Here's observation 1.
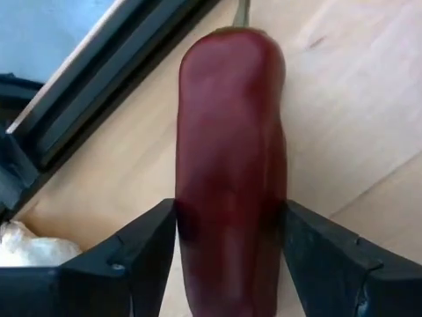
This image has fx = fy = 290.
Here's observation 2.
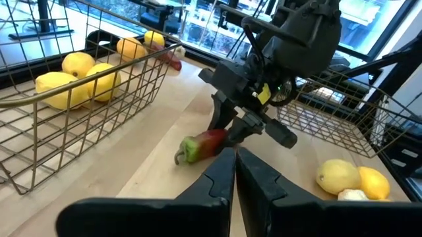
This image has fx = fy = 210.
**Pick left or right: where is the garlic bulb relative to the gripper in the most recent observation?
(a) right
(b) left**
a

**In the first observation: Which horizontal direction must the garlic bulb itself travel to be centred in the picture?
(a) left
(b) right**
b

